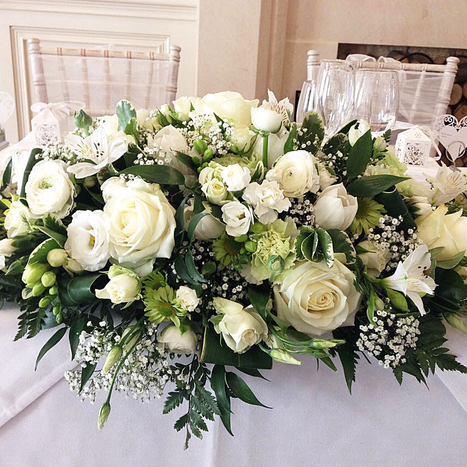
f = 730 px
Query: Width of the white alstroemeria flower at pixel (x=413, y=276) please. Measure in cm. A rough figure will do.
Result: 6 cm
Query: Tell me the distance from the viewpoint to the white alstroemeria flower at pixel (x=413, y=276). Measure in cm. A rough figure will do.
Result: 73 cm
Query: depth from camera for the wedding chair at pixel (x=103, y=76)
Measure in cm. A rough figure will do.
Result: 191 cm
